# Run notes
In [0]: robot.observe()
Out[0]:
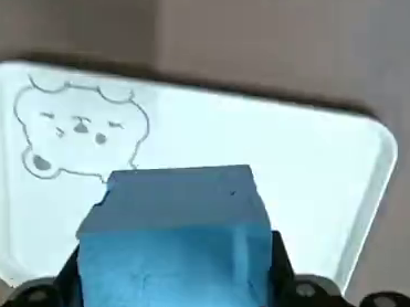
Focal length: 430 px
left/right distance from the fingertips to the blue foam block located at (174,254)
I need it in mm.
left 1
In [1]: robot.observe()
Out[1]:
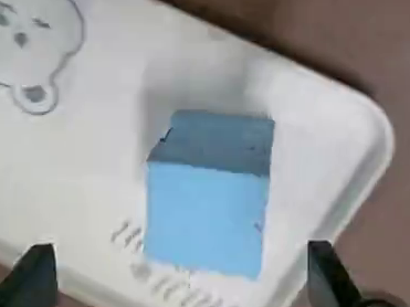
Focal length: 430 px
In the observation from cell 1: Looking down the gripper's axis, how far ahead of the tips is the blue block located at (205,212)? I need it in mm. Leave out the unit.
54
